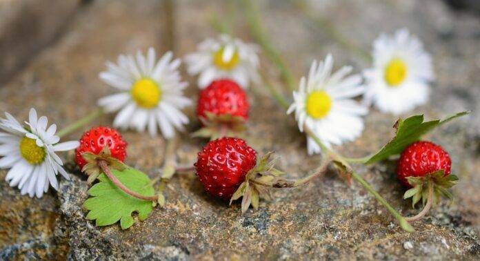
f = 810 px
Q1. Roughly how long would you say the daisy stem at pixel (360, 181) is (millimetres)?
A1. I'd guess 30 mm.

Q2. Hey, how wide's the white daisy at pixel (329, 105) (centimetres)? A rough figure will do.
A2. 2 cm

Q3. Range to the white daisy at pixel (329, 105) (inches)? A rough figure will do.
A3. Depth: 7 in.

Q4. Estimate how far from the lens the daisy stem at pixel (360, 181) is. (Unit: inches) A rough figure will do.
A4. Depth: 6 in.

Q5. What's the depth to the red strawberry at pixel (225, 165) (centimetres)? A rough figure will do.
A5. It's about 16 cm away.

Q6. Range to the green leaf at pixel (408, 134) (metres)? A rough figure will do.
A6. I'd estimate 0.17 m.

